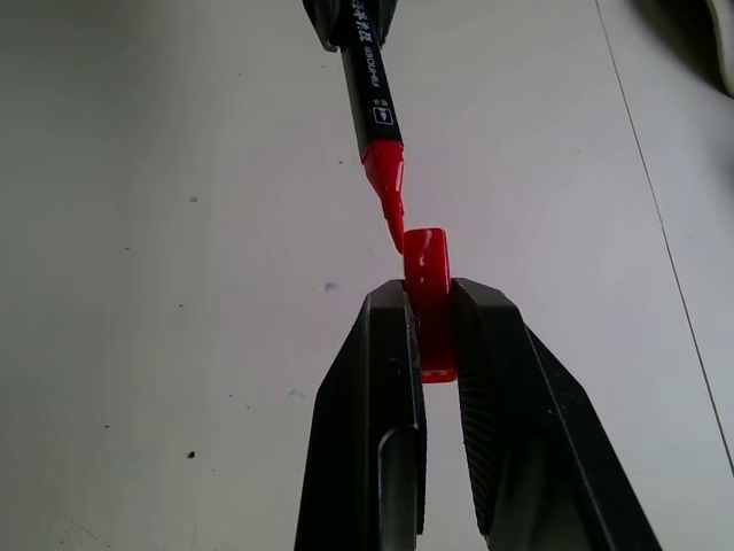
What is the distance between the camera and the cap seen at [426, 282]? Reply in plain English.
The range from the camera to the cap seen at [426, 282] is 0.097 meters.
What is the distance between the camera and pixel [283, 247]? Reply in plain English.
The range from the camera to pixel [283, 247] is 0.181 meters.
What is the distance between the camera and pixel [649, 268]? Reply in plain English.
The range from the camera to pixel [649, 268] is 0.234 meters.
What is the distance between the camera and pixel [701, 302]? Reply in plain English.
The range from the camera to pixel [701, 302] is 0.235 meters.
